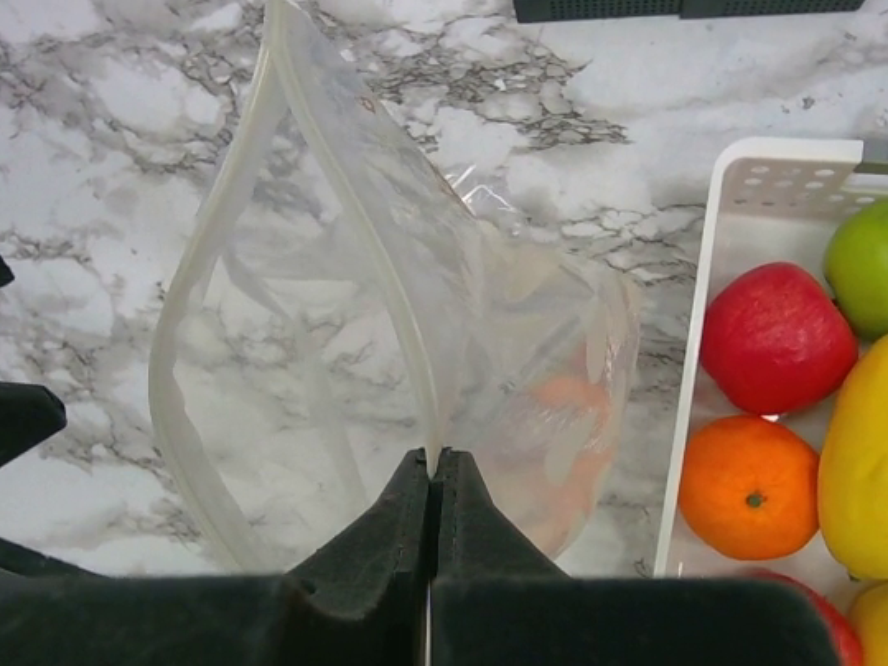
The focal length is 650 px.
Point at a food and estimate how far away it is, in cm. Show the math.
Pixel: (780, 347)
Opposite edges: (730, 283), (817, 399)
Size in the image = √((817 - 730)² + (399 - 283)²) = 145 px
Real size ≈ 7.2 cm
Distance = focal length · real size / size in the image = 650 · 7.2 / 145 = 32.3 cm
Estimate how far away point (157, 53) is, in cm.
46.9
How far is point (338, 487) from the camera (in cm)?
27.7
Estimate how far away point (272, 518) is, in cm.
27.6
